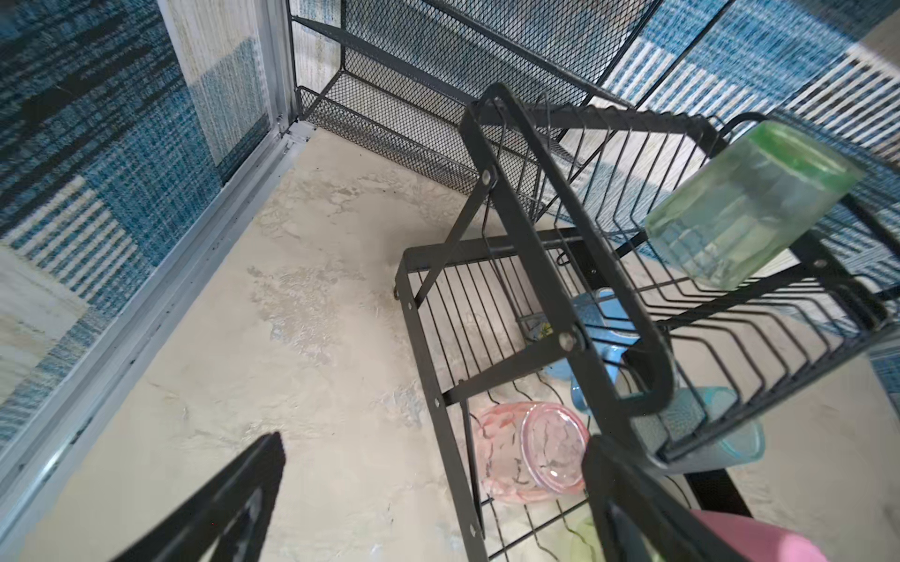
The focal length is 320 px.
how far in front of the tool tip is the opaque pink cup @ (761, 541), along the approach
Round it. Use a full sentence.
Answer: Looking down the gripper's axis, the fingertips are behind the opaque pink cup @ (761, 541) by 7 centimetres.
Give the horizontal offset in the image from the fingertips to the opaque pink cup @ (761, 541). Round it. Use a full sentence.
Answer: The horizontal offset in the image from the tool tip to the opaque pink cup @ (761, 541) is 27 centimetres to the right.
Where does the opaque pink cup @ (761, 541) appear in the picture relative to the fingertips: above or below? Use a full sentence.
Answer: In the picture, the opaque pink cup @ (761, 541) is below the fingertips.
